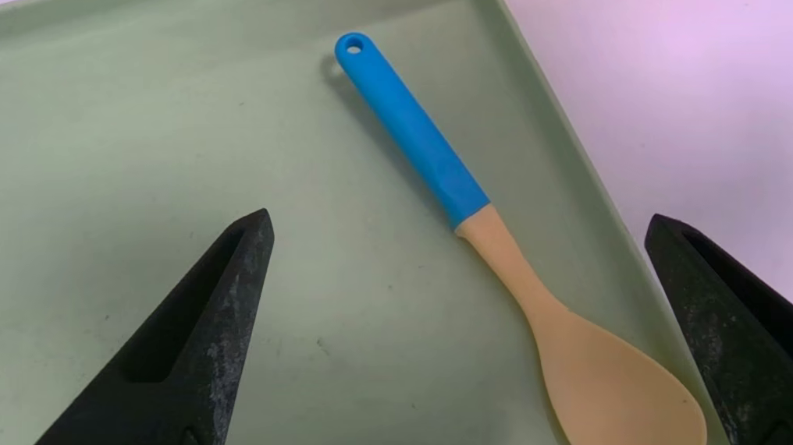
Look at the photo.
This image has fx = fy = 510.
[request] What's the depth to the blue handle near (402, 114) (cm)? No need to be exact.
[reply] Estimated at 17 cm.
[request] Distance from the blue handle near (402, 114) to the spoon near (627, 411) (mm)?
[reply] About 121 mm, straight-line.
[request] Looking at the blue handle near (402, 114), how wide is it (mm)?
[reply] I'd say 14 mm.
